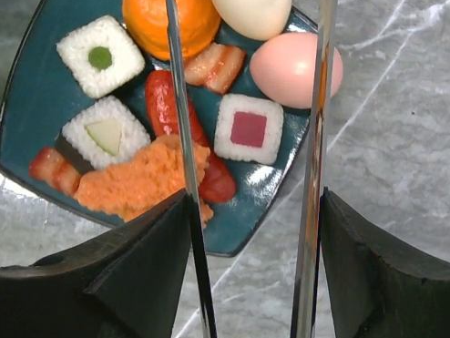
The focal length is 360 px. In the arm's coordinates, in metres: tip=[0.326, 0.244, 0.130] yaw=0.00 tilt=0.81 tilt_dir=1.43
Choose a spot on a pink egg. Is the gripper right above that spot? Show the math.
Pink egg: at (282, 64)
Going straight down, the gripper lands at: (240, 168)
Error right in the image ≈ 0.024 m
Error up in the image ≈ 0.066 m
Image right, in the arm's axes = (cos(yaw), sin(yaw)) = (cos(0.00), sin(0.00)) = (1.000, 0.000)
Image up, in the arm's axes = (-sin(yaw), cos(yaw)) = (0.000, 1.000)
Move = error right × image right + error up × image up = 0.024 × (1.000, 0.000) + 0.066 × (0.000, 1.000) = (0.024, 0.066) m
Target = tip + move = (0.326, 0.244) + (0.024, 0.066) = (0.350, 0.310) m
Distance to move = √(0.024² + 0.066²) = 0.070 m
Lined up (within 0.02 m)? 0.070 ≥ 0.02, so no
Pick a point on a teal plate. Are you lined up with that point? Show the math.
Teal plate: at (44, 96)
Going straight down, the gripper lands at: (240, 168)
Error right in the image ≈ -0.122 m
Error up in the image ≈ 0.048 m
Image right, in the arm's axes = (cos(yaw), sin(yaw)) = (cos(0.00), sin(0.00)) = (1.000, 0.000)
Image up, in the arm's axes = (-sin(yaw), cos(yaw)) = (0.000, 1.000)
Move = error right × image right + error up × image up = -0.122 × (1.000, 0.000) + 0.048 × (0.000, 1.000) = (-0.122, 0.048) m
Target = tip + move = (0.326, 0.244) + (-0.122, 0.048) = (0.204, 0.292) m
Distance to move = √((-0.122)² + 0.048²) = 0.131 m
Lined up (within 0.02 m)? 0.131 ≥ 0.02, so no
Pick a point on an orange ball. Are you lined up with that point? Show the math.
Orange ball: at (143, 4)
Going straight down, the gripper lands at: (240, 168)
Error right in the image ≈ -0.057 m
Error up in the image ≈ 0.100 m
Image right, in the arm's axes = (cos(yaw), sin(yaw)) = (cos(0.00), sin(0.00)) = (1.000, 0.000)
Image up, in the arm's axes = (-sin(yaw), cos(yaw)) = (0.000, 1.000)
Move = error right × image right + error up × image up = -0.057 × (1.000, 0.000) + 0.100 × (0.000, 1.000) = (-0.057, 0.100) m
Target = tip + move = (0.326, 0.244) + (-0.057, 0.100) = (0.269, 0.344) m
Distance to move = √((-0.057)² + 0.100²) = 0.115 m
Lined up (within 0.02 m)? 0.115 ≥ 0.02, so no
